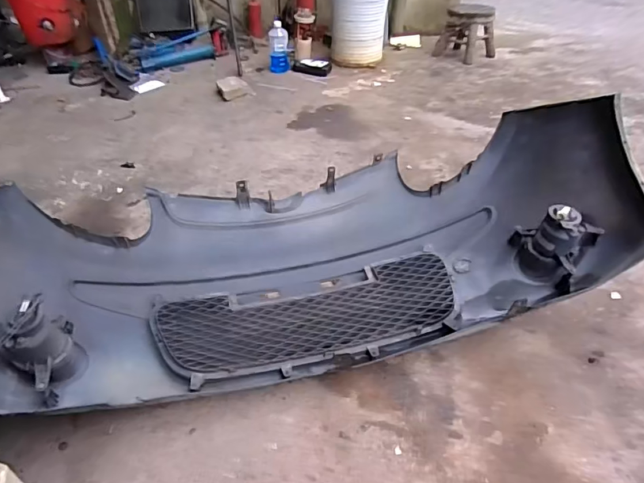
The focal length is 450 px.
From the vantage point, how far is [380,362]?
1079 mm

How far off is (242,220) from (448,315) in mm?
635

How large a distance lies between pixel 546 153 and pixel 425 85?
1378mm

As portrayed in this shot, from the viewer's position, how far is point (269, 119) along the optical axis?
227.0cm

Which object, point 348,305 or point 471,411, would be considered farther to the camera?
point 348,305

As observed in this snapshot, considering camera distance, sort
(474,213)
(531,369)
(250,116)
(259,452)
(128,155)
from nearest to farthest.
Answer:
(259,452), (531,369), (474,213), (128,155), (250,116)

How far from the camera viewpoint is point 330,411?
99.7cm

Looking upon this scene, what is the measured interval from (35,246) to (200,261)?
0.43m

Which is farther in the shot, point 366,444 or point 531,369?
point 531,369

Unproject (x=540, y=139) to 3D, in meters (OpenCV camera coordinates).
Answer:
(0.591, -0.278, 1.291)

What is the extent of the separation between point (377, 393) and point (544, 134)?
2.726ft

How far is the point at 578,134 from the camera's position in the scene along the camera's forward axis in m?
1.21

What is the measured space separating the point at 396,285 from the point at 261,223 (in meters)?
0.44

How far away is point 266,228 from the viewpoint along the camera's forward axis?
1367mm

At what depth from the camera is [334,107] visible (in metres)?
2.37

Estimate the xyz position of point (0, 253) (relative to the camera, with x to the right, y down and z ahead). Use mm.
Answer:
(-715, 26, 956)

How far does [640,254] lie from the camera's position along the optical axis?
104.7 cm

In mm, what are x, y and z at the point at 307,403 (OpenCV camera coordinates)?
(-36, 366, 1008)

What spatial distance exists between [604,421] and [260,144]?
5.120ft

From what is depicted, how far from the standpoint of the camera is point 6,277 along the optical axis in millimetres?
966

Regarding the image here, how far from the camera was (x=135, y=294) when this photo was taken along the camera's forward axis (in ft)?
4.03

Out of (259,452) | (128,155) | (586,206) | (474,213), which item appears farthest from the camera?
(128,155)

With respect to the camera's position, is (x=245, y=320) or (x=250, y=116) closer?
(x=245, y=320)
